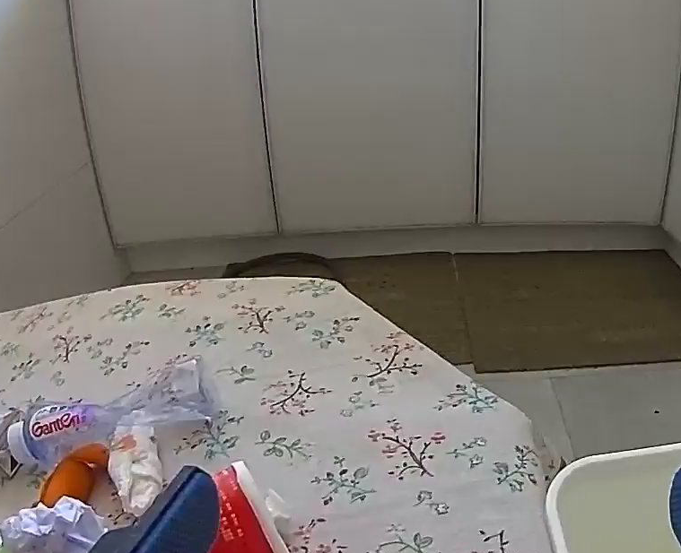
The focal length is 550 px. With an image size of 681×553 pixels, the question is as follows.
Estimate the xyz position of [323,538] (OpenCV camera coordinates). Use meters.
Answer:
(-0.015, 0.157, 0.310)

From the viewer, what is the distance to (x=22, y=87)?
0.843m

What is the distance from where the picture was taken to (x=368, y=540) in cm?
30.4

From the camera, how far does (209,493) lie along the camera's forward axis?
104 millimetres

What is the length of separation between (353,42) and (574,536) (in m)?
0.863

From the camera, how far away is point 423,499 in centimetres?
32.7

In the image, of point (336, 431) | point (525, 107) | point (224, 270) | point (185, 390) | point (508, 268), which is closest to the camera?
point (336, 431)

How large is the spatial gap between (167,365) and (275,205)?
0.681m

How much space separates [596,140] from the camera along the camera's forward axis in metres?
0.967

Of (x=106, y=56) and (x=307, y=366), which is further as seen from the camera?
(x=106, y=56)

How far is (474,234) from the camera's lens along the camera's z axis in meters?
1.117

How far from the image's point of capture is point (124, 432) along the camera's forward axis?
14.64 inches

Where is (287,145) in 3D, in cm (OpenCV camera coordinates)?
(-10.7, -25.1, 104.7)

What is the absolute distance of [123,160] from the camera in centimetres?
109.2

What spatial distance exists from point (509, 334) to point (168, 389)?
24.76 inches

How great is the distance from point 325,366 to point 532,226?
76.5 centimetres

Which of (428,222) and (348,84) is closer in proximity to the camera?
(348,84)

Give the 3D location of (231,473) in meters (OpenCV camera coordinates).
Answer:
(-0.062, 0.105, 0.285)

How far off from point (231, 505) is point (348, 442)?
0.415 ft

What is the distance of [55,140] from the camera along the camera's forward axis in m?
0.959

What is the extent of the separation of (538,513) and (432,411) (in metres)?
0.119

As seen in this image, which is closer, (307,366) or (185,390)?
(185,390)

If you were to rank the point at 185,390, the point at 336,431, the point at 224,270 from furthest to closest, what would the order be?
the point at 224,270
the point at 185,390
the point at 336,431
